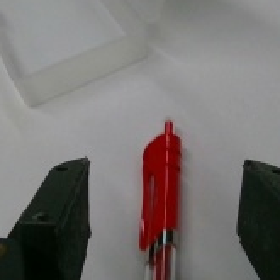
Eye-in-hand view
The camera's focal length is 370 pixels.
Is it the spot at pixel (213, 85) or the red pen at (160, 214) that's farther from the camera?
the spot at pixel (213, 85)
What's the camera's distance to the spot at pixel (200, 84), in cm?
18.9 cm
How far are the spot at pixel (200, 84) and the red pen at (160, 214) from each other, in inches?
3.0 in
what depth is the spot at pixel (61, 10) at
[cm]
23.5 cm
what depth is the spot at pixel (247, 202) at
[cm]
9.7 cm
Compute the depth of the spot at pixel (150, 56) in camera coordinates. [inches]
8.0 in
